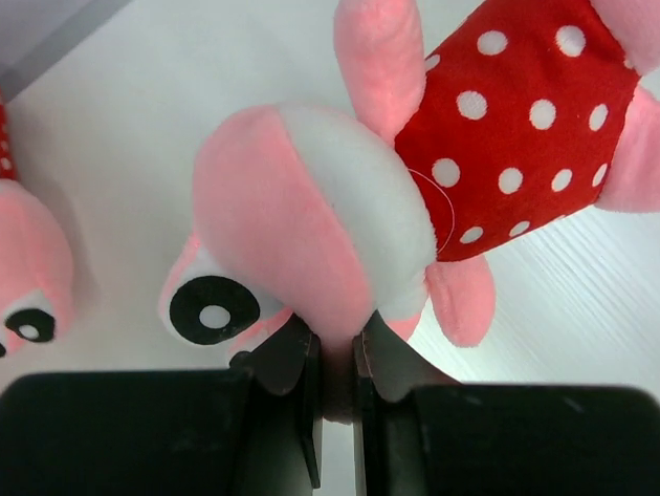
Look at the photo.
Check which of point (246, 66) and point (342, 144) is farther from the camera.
point (246, 66)
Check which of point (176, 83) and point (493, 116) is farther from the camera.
point (176, 83)
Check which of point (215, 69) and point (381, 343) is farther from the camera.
point (215, 69)
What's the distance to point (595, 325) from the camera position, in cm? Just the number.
28
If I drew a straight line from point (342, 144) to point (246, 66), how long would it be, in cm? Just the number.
22
